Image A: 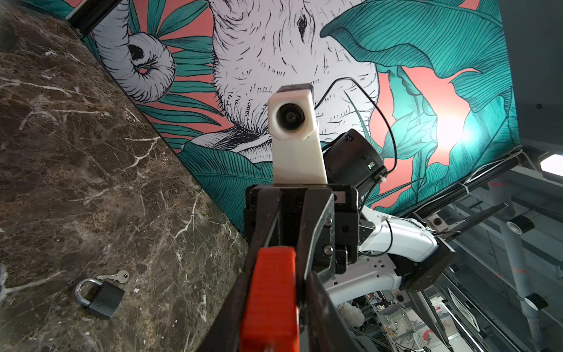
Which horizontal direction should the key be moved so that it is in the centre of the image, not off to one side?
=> right
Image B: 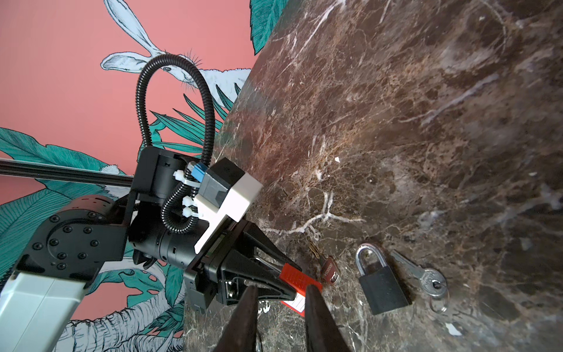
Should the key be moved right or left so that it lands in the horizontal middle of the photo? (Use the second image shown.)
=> left
